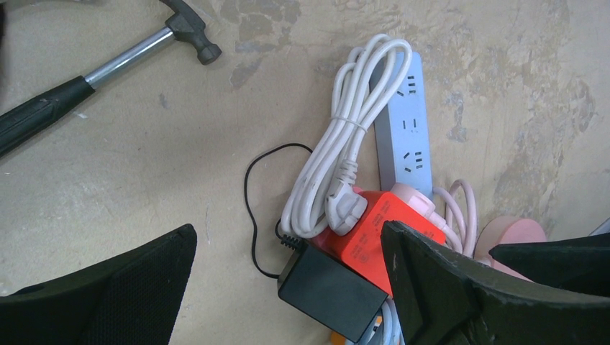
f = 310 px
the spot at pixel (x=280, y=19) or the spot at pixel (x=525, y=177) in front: the spot at pixel (x=280, y=19)
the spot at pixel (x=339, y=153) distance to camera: 24.0 cm
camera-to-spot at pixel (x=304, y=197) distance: 21.9 cm
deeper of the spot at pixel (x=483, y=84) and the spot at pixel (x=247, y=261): the spot at pixel (x=483, y=84)
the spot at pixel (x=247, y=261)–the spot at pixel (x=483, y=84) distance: 32.6 cm
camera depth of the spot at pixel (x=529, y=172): 40.5 cm
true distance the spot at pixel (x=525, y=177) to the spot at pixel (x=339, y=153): 30.7 cm
